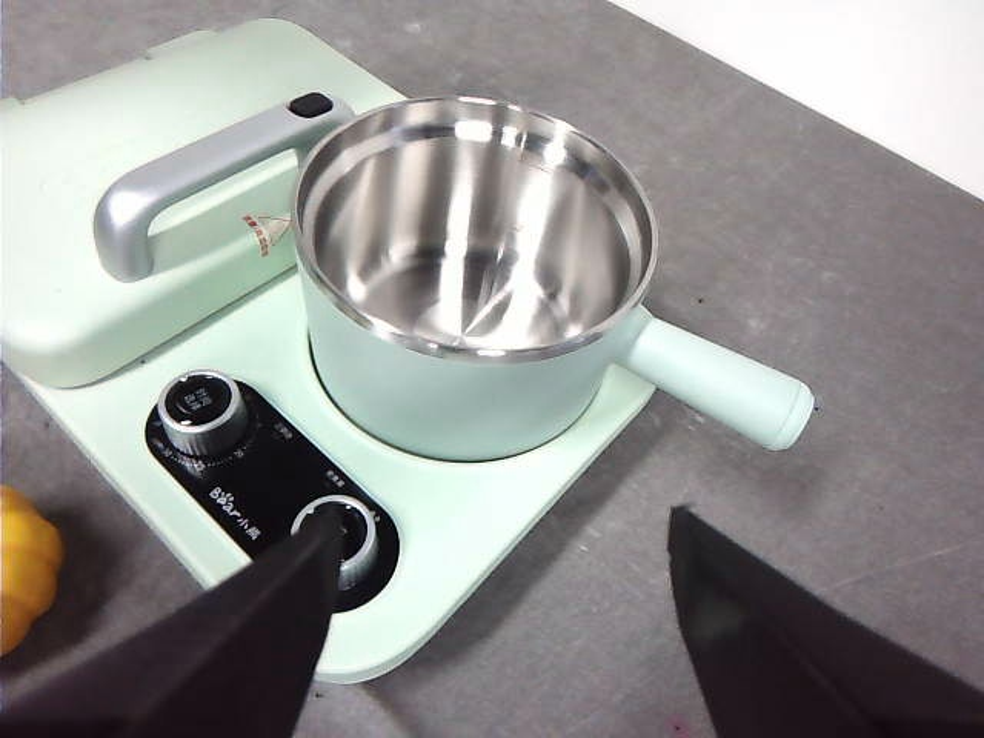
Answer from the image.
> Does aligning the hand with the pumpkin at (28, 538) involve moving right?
no
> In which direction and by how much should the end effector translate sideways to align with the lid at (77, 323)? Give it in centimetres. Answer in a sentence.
The sideways correction needed to align the end effector with the lid at (77, 323) is 18.3 centimetres to the left.
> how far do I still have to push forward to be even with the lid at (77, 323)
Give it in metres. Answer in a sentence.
The approach-axis offset between the TCP and the lid at (77, 323) is 0.180 metres.
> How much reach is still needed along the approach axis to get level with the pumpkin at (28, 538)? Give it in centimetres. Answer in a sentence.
Looking down the gripper's axis, the fingertips are behind the pumpkin at (28, 538) by 14.0 centimetres.
